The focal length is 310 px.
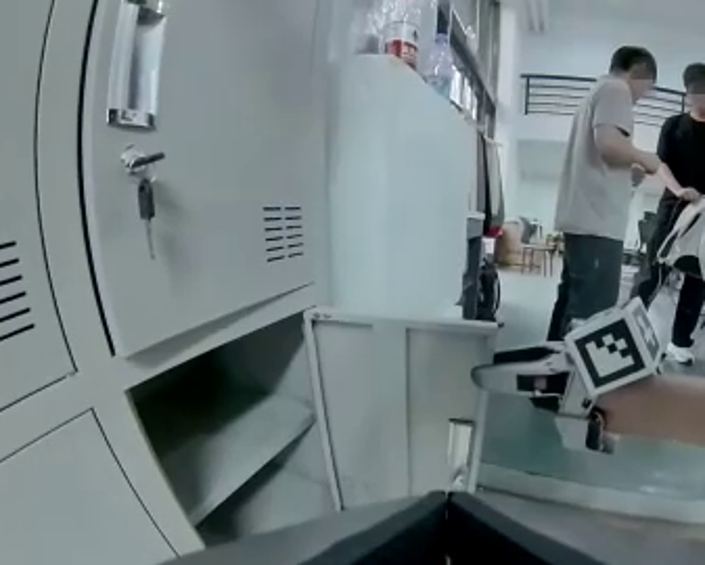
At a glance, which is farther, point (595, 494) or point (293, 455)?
point (595, 494)

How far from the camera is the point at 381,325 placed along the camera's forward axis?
42.6 centimetres

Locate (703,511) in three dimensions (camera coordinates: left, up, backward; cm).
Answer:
(-107.5, -71.0, -43.0)

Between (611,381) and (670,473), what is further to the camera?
(670,473)

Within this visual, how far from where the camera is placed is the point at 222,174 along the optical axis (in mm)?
302

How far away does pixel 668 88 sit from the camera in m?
2.980

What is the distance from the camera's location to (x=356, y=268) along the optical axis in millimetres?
514

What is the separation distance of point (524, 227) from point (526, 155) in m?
1.316

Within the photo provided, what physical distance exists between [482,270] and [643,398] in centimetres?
186.0

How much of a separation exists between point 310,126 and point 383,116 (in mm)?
115

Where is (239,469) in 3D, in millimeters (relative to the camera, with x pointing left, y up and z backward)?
(173, -257, -409)

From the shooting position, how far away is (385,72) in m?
0.432

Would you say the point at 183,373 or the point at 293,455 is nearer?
the point at 293,455

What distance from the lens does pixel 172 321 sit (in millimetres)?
266

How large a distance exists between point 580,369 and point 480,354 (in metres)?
0.172

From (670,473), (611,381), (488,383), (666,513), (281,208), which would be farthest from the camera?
(670,473)

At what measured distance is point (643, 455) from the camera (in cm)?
75.5

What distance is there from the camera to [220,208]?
305 millimetres

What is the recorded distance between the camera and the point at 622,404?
21.8 cm

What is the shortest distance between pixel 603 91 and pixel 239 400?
1.327 meters

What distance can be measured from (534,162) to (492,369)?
5094 mm

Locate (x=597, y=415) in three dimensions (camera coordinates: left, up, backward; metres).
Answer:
(-0.242, -0.131, -0.236)

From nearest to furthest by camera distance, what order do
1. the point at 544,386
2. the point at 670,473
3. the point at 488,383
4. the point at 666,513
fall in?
1. the point at 544,386
2. the point at 488,383
3. the point at 666,513
4. the point at 670,473
